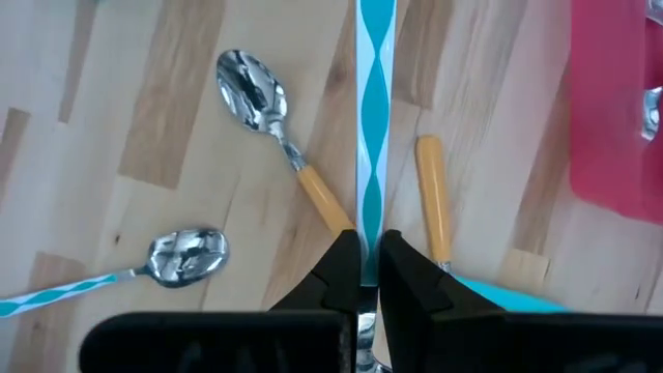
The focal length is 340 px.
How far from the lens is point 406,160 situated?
264mm

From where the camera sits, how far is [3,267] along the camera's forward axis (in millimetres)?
254

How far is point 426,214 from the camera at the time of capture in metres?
0.268

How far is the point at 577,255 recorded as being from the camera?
0.902ft

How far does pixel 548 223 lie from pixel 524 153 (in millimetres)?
61

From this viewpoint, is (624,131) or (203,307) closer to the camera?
(624,131)

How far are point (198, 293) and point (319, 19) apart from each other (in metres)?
0.232

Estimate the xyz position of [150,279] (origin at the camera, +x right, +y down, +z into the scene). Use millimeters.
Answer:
(-143, 71, 259)

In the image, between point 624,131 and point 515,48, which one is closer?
point 624,131

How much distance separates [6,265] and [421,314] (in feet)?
1.081

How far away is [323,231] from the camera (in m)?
0.264

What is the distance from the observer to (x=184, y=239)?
0.827 feet

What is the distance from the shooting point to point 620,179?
225 millimetres

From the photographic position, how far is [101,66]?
0.249 meters

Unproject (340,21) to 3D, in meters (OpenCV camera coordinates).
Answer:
(0.005, -0.127, 0.255)

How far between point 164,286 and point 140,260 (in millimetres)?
27
